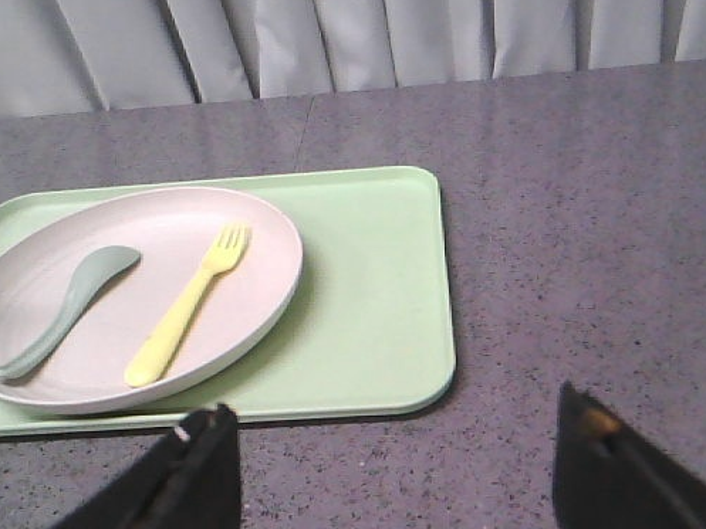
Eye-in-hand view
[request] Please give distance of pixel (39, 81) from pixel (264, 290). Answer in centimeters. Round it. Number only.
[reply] 46
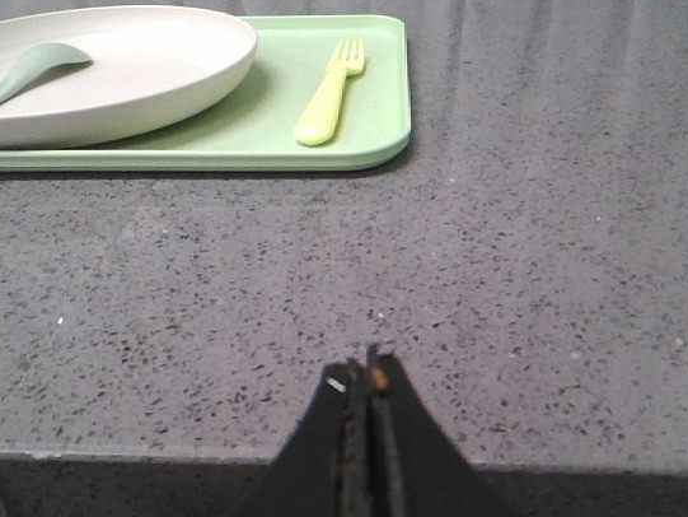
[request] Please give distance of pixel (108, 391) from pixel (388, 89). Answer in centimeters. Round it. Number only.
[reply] 27
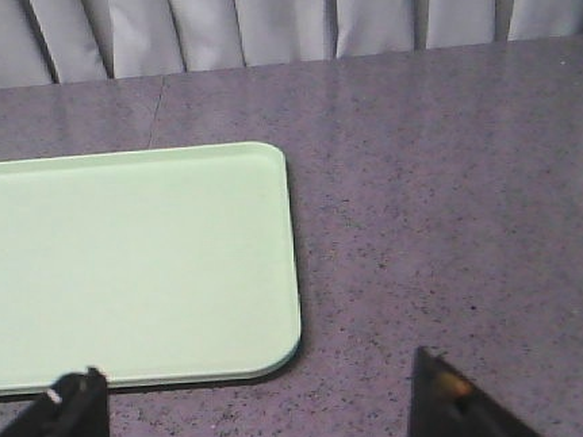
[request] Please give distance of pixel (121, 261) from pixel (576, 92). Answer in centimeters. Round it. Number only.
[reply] 45
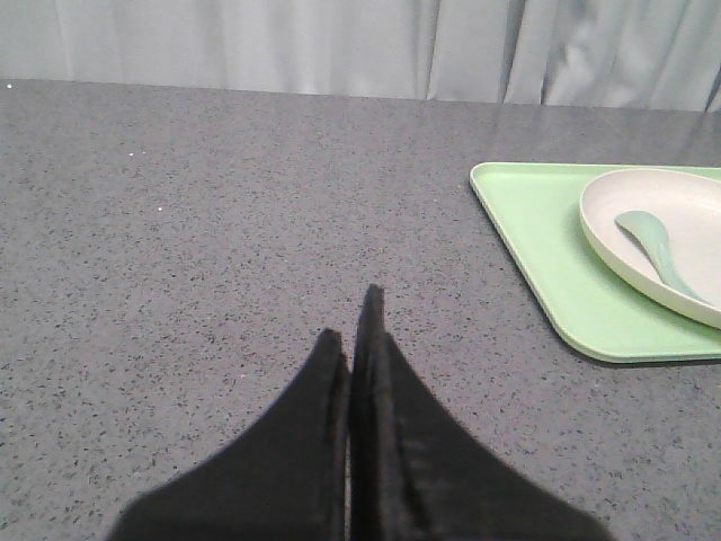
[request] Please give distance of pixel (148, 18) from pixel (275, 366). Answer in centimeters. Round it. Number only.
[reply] 49
